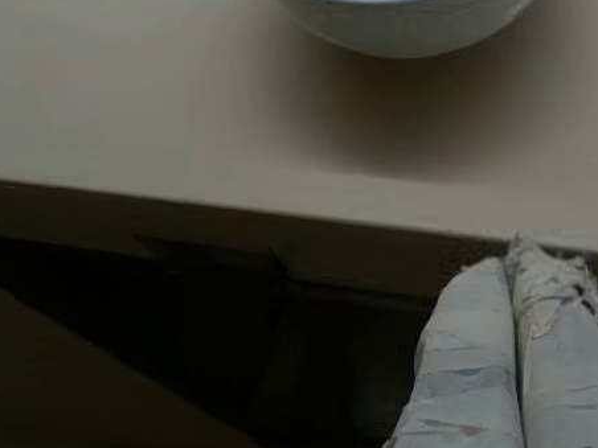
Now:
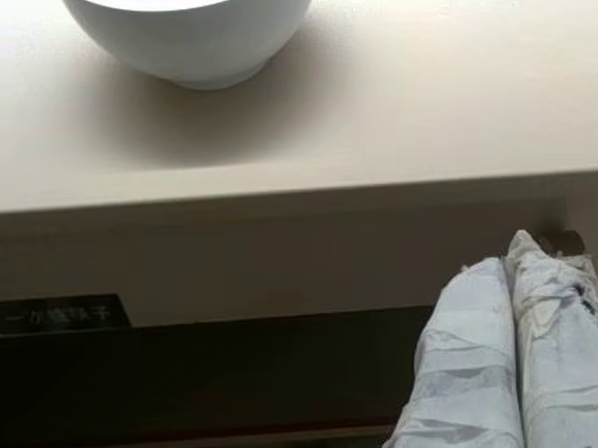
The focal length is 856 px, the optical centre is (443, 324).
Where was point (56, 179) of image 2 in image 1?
[211, 168]
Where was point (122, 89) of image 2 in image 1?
[305, 39]
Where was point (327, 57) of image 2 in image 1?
[571, 28]
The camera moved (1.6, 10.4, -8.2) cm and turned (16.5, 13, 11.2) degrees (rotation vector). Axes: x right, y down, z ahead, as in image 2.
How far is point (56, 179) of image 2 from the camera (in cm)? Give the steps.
In image 1: (211, 168)
Lens distortion: small
Without the rotation = (211, 168) rotated by (-16.5, -13, -11.2) degrees = (-18, 486)
Parallax in y = 486 − 179 = 307 px
Pixels from centre = 486 − 324 = 162 px
Depth = (focal length × move down − pixels from centre × move ahead) ÷ parallax = (856 × 10.4 − 162 × (-8.2)) ÷ 307 = (8902.4 − (-1328.4)) ÷ 307 = 10230.8 ÷ 307 = 33.3 cm
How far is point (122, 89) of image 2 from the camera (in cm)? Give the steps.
In image 1: (305, 39)
Lens distortion: small
Without the rotation = (305, 39) rotated by (-16.5, -13, -11.2) degrees = (75, 336)
Parallax in y = 336 − 89 = 247 px
Pixels from centre = 336 − 324 = 12 px
Depth = (focal length × move down − pixels from centre × move ahead) ÷ parallax = (856 × 10.4 − 12 × (-8.2)) ÷ 247 = (8902.4 − (-98.4)) ÷ 247 = 9000.8 ÷ 247 = 36.4 cm
